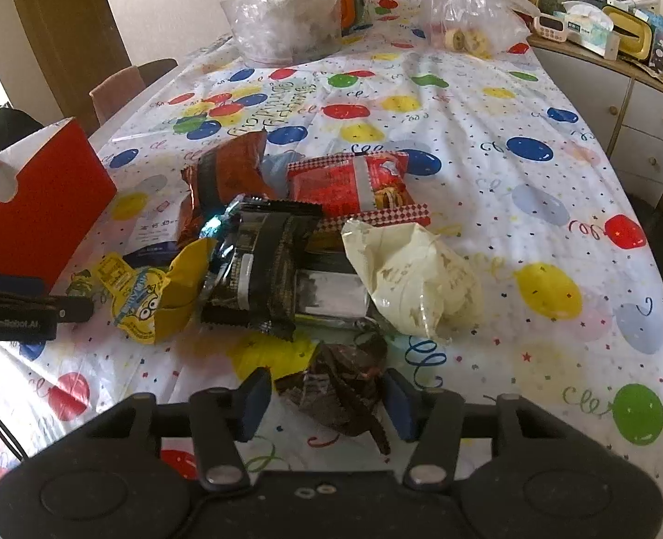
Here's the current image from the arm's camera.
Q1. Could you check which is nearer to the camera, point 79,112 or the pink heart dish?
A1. Not visible.

Q2. From the camera, how far is point 477,422?
A2. Roughly 8.0 cm.

Q3. Where in the image can you see a crumpled dark brown wrapper?
A3. 342,397

